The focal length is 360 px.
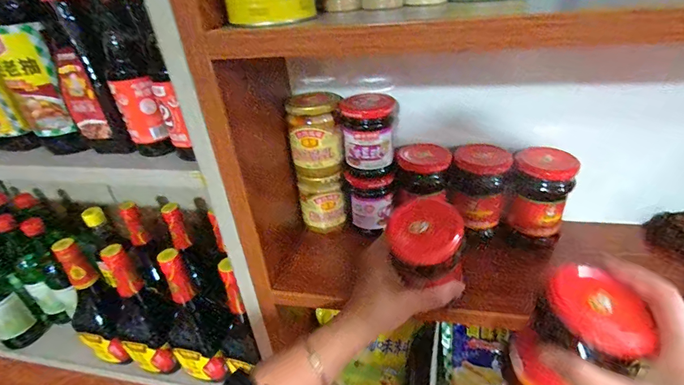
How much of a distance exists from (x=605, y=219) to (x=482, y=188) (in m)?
0.198

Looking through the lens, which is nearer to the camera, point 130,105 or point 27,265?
point 130,105

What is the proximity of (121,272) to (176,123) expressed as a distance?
335mm

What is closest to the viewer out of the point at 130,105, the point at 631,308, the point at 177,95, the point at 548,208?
the point at 631,308

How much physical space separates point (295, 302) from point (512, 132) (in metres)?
0.341

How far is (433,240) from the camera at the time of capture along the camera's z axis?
304 mm

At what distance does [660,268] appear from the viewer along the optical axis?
43.2cm

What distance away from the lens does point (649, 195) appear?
1.508 feet

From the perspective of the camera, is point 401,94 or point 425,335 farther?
point 425,335

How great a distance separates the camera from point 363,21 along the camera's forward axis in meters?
0.333

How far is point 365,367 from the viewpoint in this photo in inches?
21.19

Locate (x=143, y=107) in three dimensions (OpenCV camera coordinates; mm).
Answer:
(-192, -82, 351)

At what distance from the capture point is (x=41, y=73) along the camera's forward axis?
356mm

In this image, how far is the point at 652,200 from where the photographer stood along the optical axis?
46.1 cm

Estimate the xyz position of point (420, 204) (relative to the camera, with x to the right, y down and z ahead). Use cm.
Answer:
(7.1, 1.1, 32.9)

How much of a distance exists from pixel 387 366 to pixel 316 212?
10.18 inches

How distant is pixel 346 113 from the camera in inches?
15.98

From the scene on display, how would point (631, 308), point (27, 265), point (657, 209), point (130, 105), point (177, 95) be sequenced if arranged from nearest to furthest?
1. point (631, 308)
2. point (177, 95)
3. point (130, 105)
4. point (657, 209)
5. point (27, 265)

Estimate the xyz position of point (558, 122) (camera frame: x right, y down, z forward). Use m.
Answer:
(0.267, -0.087, 0.448)

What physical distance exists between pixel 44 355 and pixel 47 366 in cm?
2.9

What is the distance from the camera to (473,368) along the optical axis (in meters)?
0.553

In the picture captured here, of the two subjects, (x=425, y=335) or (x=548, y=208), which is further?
(x=425, y=335)

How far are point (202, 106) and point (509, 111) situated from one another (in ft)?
1.171
